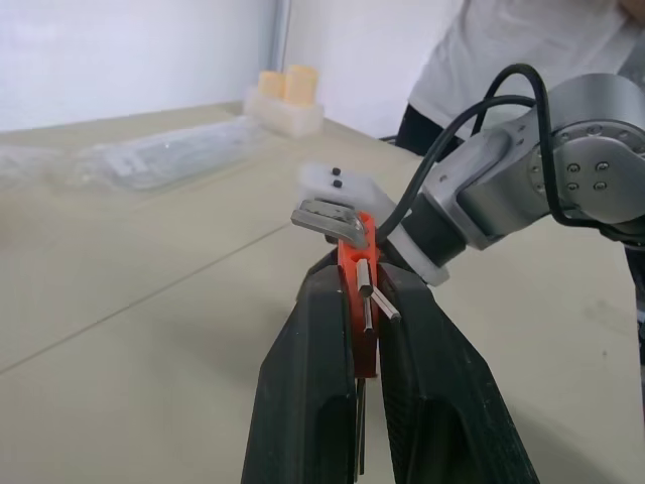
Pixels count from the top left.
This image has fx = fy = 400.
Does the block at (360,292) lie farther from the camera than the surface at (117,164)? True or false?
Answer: false
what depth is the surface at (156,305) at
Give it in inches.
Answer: 12.7 in
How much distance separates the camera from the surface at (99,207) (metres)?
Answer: 0.418 m
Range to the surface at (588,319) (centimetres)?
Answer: 43.8 cm
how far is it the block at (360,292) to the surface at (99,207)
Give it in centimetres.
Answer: 41.8 cm
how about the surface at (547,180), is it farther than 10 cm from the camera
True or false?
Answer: true
